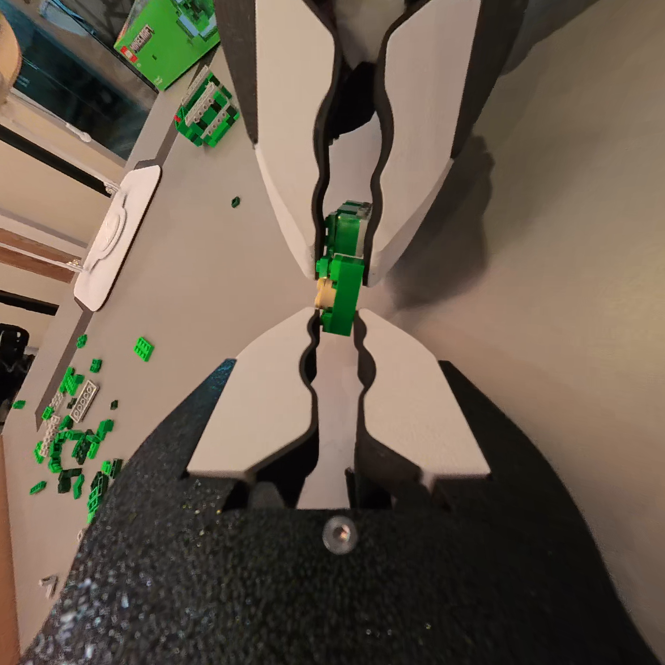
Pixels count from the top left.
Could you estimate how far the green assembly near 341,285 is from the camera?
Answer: 119mm
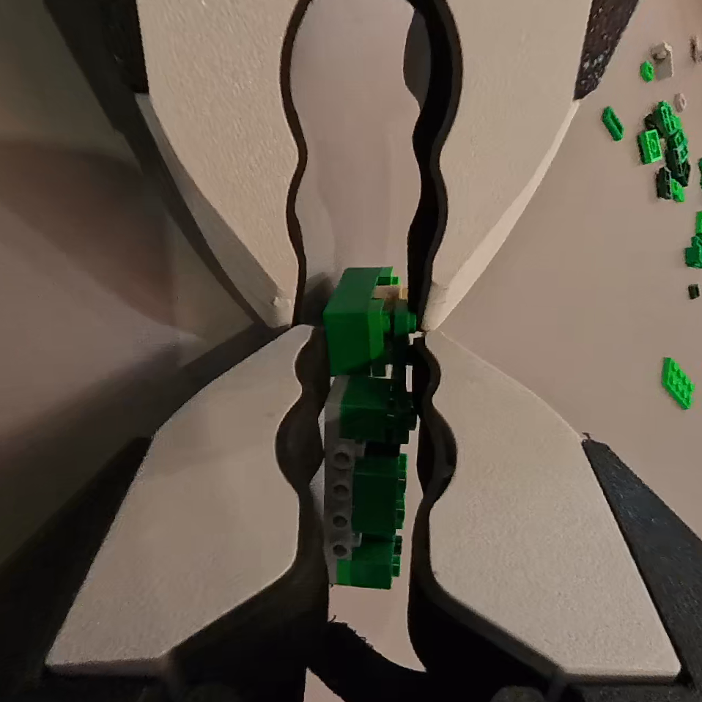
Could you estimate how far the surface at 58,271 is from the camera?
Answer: 118mm
